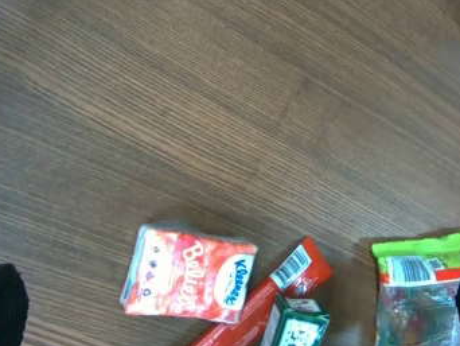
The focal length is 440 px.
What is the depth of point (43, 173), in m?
0.26
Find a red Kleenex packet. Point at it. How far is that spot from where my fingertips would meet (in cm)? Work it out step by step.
Where the fingertips would meet: at (239, 287), depth ≈ 9.5 cm
Red Kleenex packet: at (191, 267), depth ≈ 26.0 cm
Forward = object depth − fingertip depth = 26.0 − 9.5 = 16.5 cm
Right of the fingertips ≈ -3.0 cm
Down from the fingertips ≈ 4.6 cm
Distance = √(forward² + right² + down²) = √(16.5² + (-3.0)² + 4.6²) = 17.4 cm
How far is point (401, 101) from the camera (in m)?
0.35
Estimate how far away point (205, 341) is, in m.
0.29
